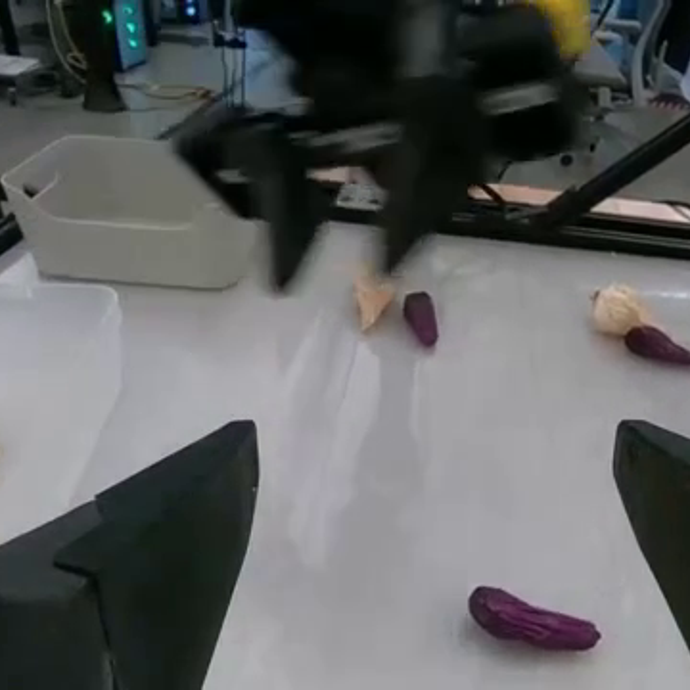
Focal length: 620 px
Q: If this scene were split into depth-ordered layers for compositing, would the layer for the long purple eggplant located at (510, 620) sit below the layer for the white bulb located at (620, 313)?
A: no
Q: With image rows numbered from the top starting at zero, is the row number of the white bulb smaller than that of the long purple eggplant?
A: yes
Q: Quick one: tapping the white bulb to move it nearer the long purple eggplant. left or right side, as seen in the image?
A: right
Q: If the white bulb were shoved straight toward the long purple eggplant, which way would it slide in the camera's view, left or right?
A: left
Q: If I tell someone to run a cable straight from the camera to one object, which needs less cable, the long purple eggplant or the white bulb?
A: the long purple eggplant
